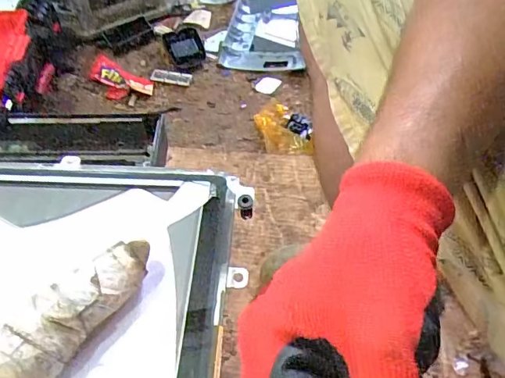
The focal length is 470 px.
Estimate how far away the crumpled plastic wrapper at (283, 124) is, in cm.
89.4
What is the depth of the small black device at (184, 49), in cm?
105.4
